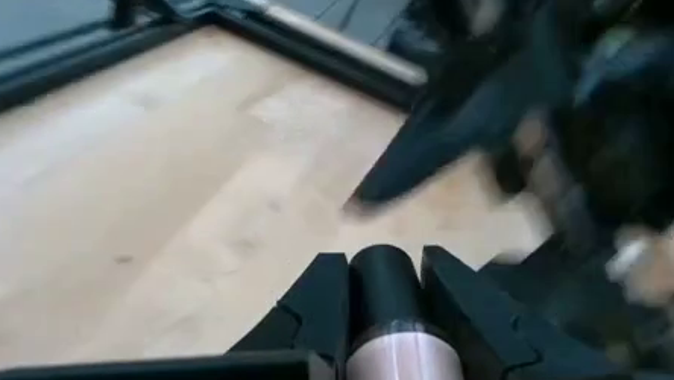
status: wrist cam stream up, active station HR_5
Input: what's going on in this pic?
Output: Black gripper jaws are around a pink item with a black cap, above a light wood-look surface with a dark edge and blurry dark shapes on the right.
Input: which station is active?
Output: HR_5
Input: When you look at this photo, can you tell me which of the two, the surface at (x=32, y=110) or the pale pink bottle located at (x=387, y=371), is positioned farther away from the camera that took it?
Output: The surface at (x=32, y=110)
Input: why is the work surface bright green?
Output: It isn't, it's pale wood-coloured.
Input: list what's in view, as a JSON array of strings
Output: ["black gripper jaws", "pink item with black cap", "light wood-look surface", "black frame edge", "blurry dark shapes"]
